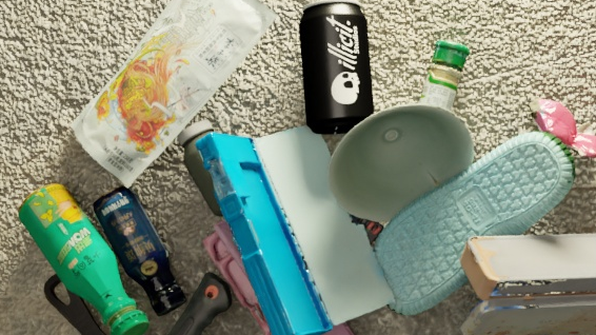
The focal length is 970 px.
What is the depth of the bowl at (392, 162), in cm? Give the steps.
Endpoints: (337, 201), (460, 118)
True size: about 17.0 cm
Size in the image = sqrt((460 - 337)^2 + (201 - 118)^2) = 148 px
Distance = focal length * true size / size in the image = 970 * 17.0 / 148 = 111.4 cm
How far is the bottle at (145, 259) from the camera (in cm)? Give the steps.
Endpoints: (106, 194), (174, 310)
True size: about 16.1 cm
Size in the image = sqrt((174 - 106)^2 + (310 - 194)^2) = 134 px
Distance = focal length * true size / size in the image = 970 * 16.1 / 134 = 116.5 cm
